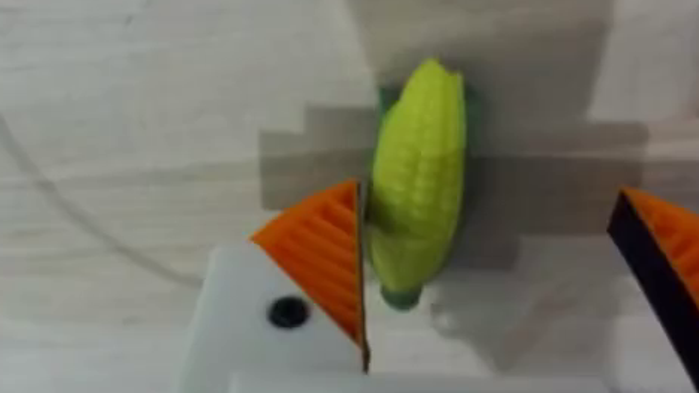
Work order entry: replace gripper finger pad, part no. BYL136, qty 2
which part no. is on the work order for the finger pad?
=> The part number on the work order is BYL136.
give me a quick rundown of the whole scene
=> A toy-like yellow-green ear of corn lies on a pale, wood-grained surface with blocky shadows across it. Two orange gripper fingers with dark edges come in from the lower part and right side of the frame, and the corn is between them. A white part with a dark round spot sits under the left finger.
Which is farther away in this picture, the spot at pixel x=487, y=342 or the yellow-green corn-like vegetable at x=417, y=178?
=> the spot at pixel x=487, y=342
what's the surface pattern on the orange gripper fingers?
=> parallel raised ridges
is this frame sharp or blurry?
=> It's on the blurry side, with soft detail across the image.
